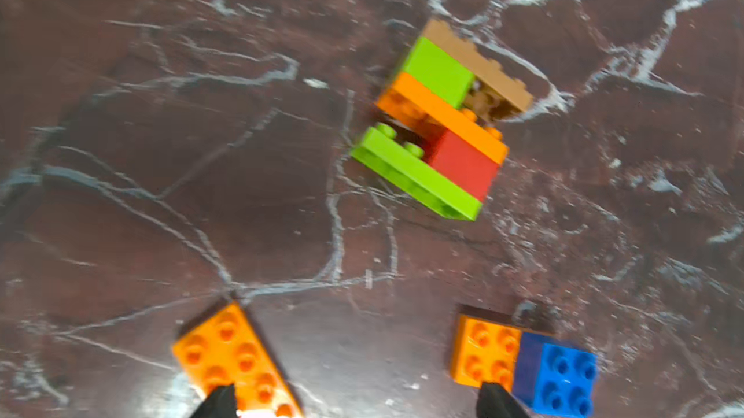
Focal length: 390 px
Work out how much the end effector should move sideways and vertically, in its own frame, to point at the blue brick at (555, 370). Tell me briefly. Shift 98 millimetres to the right and 76 millimetres down.
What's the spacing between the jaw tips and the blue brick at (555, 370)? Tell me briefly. Around 142 millimetres, I'd say.
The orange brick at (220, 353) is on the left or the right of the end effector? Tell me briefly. Left, as far as I can tell.
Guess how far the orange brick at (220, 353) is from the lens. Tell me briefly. 176 millimetres, roughly.
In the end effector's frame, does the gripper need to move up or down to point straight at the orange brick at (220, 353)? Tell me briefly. The gripper should go down.
